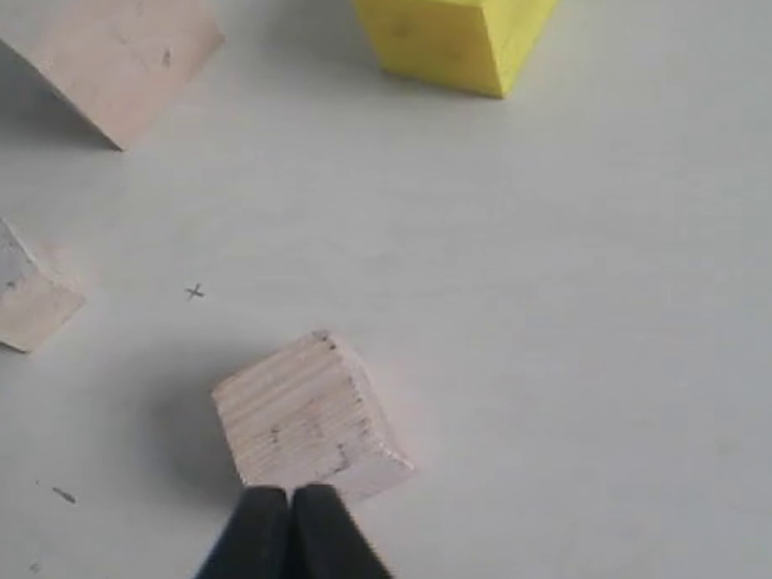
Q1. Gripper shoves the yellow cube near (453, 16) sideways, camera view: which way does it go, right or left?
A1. Right.

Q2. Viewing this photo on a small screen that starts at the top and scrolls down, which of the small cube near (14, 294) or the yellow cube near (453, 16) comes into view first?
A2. The yellow cube.

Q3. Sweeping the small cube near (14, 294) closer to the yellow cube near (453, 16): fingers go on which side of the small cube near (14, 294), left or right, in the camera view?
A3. Left.

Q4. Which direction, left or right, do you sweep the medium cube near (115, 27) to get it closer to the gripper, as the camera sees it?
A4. Right.

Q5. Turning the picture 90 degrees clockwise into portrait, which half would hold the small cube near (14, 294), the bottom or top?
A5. Top.

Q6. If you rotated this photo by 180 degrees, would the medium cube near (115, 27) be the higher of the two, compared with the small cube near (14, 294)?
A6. No.

